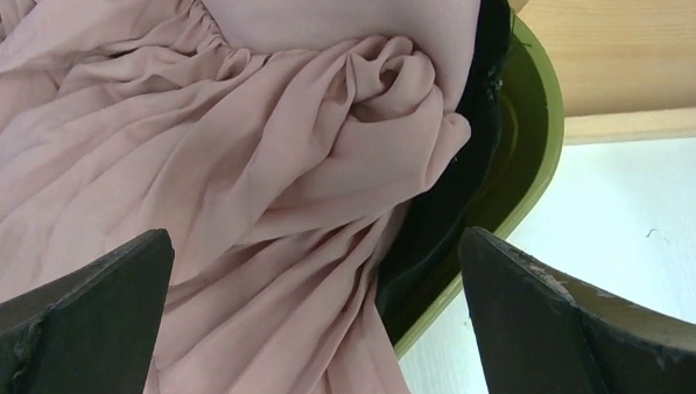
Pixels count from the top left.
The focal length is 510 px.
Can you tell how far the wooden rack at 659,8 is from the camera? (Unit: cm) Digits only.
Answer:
42.5
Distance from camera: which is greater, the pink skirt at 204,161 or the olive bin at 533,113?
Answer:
olive bin
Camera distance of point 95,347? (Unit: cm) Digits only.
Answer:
9.6
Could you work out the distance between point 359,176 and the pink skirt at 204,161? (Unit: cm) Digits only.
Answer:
5.8
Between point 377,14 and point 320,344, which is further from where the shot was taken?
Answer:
point 320,344
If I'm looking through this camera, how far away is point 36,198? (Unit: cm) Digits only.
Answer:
19.6
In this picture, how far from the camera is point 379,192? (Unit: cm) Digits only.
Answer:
17.8
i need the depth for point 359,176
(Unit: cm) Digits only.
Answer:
17.8
